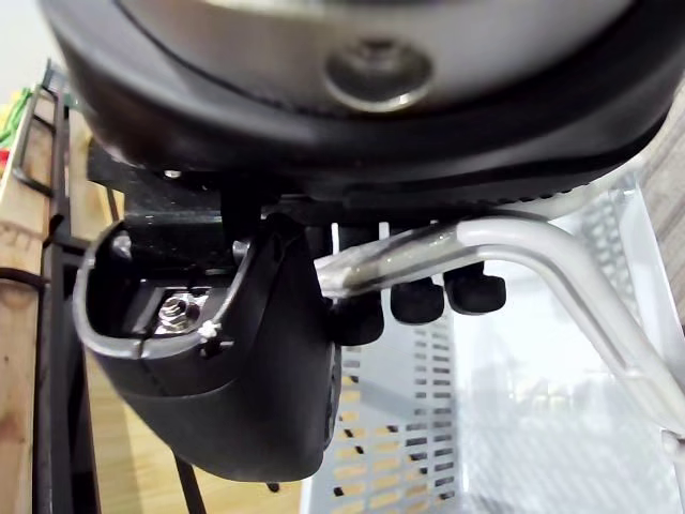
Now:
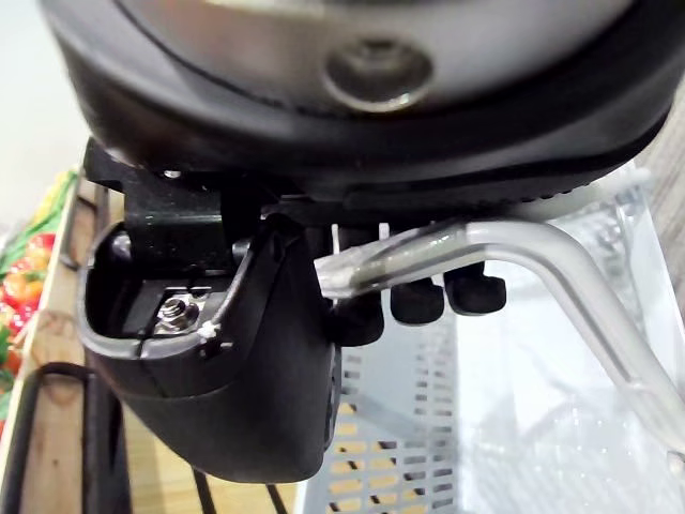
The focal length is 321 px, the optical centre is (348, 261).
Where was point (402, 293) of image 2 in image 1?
on the gripper
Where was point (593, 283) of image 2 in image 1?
moved
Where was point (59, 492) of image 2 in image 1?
[9, 385]
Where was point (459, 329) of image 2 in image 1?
hidden
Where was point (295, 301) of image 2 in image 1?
on the gripper
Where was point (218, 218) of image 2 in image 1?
on the gripper
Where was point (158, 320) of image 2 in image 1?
on the gripper
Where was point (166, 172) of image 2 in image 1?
on the gripper
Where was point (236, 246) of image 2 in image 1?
on the gripper
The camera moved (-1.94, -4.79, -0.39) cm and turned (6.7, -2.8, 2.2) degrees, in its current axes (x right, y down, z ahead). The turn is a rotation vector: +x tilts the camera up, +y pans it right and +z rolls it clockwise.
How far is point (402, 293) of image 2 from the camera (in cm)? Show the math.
Same point in image 1: it moves with the camera, so can't triangulate
Estimated depth ≈ 11.0 cm
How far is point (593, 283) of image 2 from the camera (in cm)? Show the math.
Same point in image 1: it moved, so can't triangulate
Estimated depth ≈ 7.9 cm
